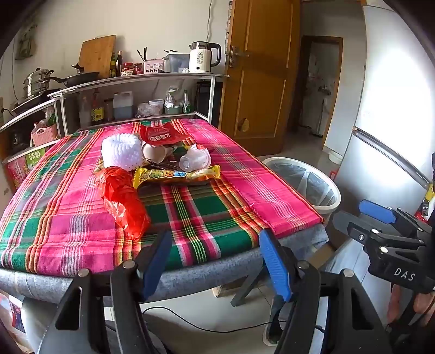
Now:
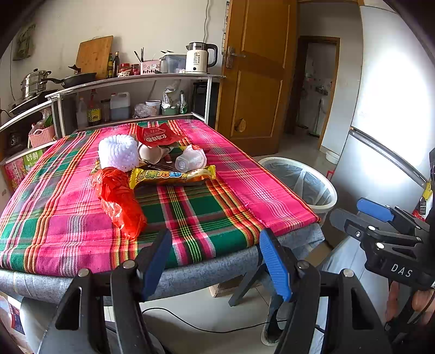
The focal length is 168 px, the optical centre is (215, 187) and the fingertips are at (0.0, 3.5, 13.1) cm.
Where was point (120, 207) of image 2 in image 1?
[124, 206]
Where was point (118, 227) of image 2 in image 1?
[121, 227]
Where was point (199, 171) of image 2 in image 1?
[204, 171]
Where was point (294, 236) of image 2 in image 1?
[298, 237]
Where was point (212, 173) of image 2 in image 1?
[216, 173]
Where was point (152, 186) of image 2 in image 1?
[156, 186]
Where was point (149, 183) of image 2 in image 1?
[153, 182]
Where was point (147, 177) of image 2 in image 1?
[151, 177]
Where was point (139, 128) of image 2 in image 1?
[142, 127]
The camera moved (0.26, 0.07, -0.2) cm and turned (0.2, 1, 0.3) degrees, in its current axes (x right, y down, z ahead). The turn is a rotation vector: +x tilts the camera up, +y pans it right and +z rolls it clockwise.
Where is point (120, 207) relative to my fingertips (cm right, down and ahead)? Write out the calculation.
In image 1: (124, 206)
Lens distortion: too large to triangulate
Depth ≈ 15.6 cm
Right of the camera ≈ -10.0 cm
Down from the camera ≈ 2.1 cm
Offset = (right, down, depth) - fingertips = (-10.0, 2.1, 15.6) - (0.0, 3.5, 13.1) = (-10.0, -1.4, 2.5) cm
Would the fingertips close on that exact spot? no
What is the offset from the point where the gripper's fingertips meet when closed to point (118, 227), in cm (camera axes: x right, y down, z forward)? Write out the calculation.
In image 1: (121, 227)
Lens distortion: too large to triangulate
Depth ≈ 15.9 cm
Right of the camera ≈ -10.7 cm
Down from the camera ≈ 4.5 cm
Offset = (right, down, depth) - fingertips = (-10.7, 4.5, 15.9) - (0.0, 3.5, 13.1) = (-10.7, 1.0, 2.8) cm
Would the fingertips close on that exact spot? no
